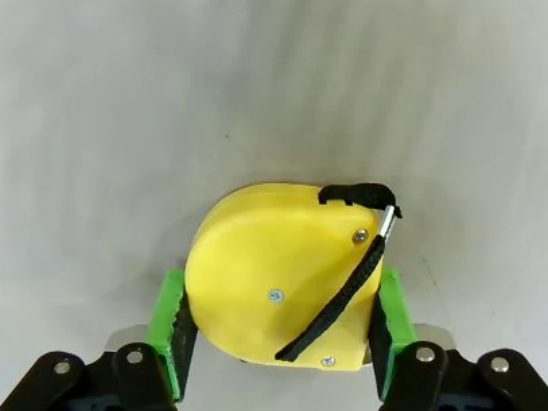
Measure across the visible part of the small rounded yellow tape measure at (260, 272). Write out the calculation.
Real size ≈ 5.1 cm
Edges: (187, 266), (378, 283)
Apparent size = √((378 - 187)² + (283 - 266)²) = 192 px
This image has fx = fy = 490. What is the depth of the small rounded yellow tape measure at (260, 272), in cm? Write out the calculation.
Distance = focal length · real size / apparent size = 490 · 5.1 / 192 = 13.0 cm
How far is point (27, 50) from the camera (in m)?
0.136
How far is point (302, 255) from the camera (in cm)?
12.2
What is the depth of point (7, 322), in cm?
17.5
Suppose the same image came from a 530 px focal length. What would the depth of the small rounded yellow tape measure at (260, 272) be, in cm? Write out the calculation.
Distance = focal length · real size / apparent size = 530 · 5.1 / 192 = 14.1 cm
